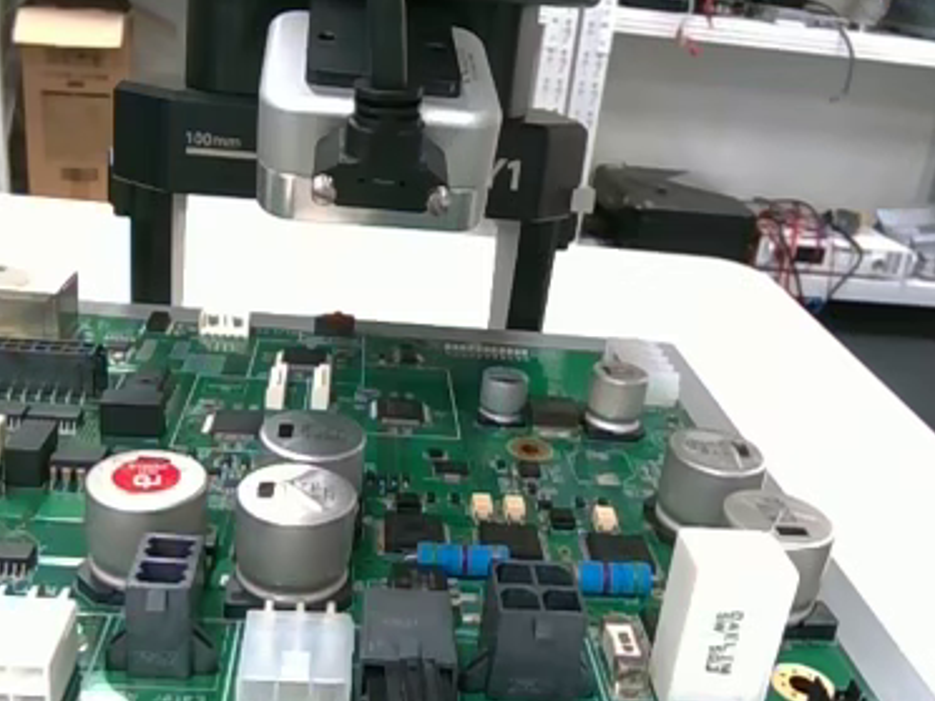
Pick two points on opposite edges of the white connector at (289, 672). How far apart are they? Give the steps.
Physical size ≈ 1.5 cm
Endpoints: (236, 671), (352, 675)
Size in the image = √((352 − 236)² + (675 − 671)²) = 116 px
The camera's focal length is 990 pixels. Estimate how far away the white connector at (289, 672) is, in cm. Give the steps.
Distance from the camera = focal length × physical size / size in the image = 990 × 1.5 / 116 = 12.8 cm
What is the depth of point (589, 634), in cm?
15.7
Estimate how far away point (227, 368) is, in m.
0.23
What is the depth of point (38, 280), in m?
0.23
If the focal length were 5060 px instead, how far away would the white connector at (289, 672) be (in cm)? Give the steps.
Distance from the camera = focal length × physical size / size in the image = 5060 × 1.5 / 116 = 65.4 cm
